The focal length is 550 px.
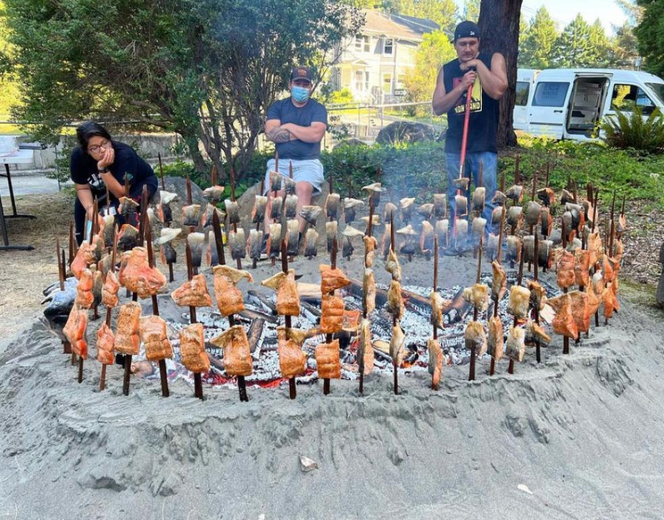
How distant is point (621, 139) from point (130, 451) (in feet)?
33.7

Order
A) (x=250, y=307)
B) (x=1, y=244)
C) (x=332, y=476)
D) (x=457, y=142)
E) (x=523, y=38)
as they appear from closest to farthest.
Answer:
(x=332, y=476) → (x=250, y=307) → (x=457, y=142) → (x=1, y=244) → (x=523, y=38)

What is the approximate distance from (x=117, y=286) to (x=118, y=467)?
71 centimetres

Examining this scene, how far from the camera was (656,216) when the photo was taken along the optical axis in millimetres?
6539

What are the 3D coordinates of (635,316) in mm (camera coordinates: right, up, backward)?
(1907, -356, -3430)

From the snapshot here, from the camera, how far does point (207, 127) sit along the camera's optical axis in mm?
7871

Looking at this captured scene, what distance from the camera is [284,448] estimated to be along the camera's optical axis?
204 centimetres

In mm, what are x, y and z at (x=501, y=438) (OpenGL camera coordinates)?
(675, -711, -2178)

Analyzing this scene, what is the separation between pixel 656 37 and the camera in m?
20.1

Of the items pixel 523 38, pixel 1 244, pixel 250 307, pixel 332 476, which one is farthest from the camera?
pixel 523 38

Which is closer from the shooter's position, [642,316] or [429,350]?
[429,350]

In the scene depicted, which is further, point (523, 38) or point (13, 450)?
point (523, 38)

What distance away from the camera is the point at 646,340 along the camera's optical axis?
10.2ft

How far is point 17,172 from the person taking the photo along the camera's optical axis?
1394 centimetres

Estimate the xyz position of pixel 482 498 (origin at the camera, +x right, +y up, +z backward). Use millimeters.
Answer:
(552, -875, -1997)

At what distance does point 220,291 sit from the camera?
6.90ft

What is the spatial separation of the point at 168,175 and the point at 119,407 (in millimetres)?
7751

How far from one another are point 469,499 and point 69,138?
8.21 m

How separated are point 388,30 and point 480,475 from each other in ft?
156

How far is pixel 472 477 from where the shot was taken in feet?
6.74

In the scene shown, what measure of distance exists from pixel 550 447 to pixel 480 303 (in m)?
0.63

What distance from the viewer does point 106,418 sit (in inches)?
81.1

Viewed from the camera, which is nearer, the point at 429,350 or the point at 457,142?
the point at 429,350
